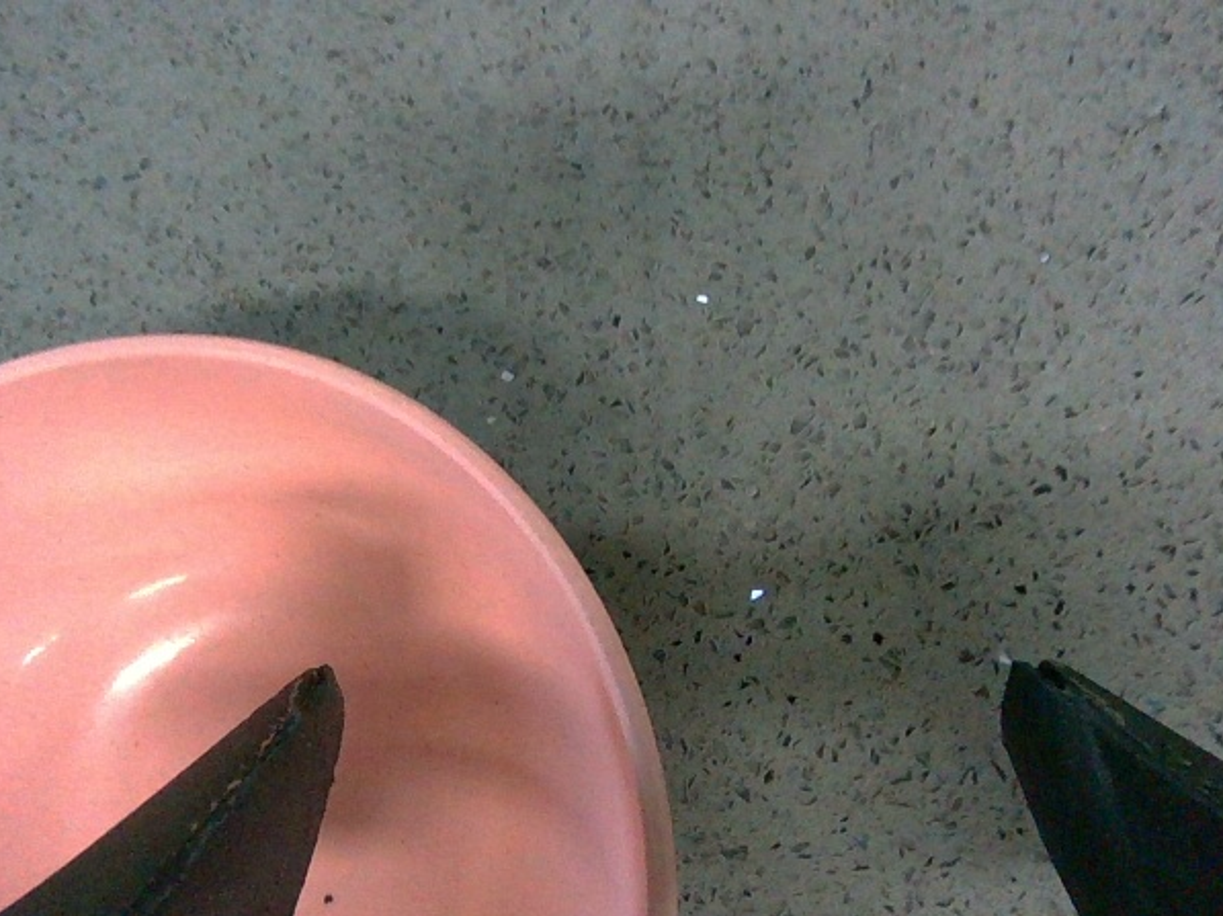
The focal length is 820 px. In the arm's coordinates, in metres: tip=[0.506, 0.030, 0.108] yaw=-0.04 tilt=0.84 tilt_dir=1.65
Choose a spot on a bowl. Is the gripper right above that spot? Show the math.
Bowl: at (177, 523)
Going straight down, the gripper lands at: (644, 684)
Error right in the image ~ -0.079 m
Error up in the image ~ 0.028 m
Image right, in the arm's axes = (cos(yaw), sin(yaw)) = (cos(-0.04), sin(-0.04)) = (0.999, -0.040)
Image up, in the arm's axes = (-sin(yaw), cos(yaw)) = (0.040, 0.999)
Move = error right * image right + error up * image up = -0.079 * (0.999, -0.040) + 0.028 * (0.040, 0.999) = (-0.078, 0.031) m
Target = tip + move = (0.506, 0.030) + (-0.078, 0.031) = (0.428, 0.061) m
Distance to move = sqrt((-0.078)**2 + 0.031**2) = 0.084 m
Lined up (within 0.02 m)? 0.084 >= 0.02, so no
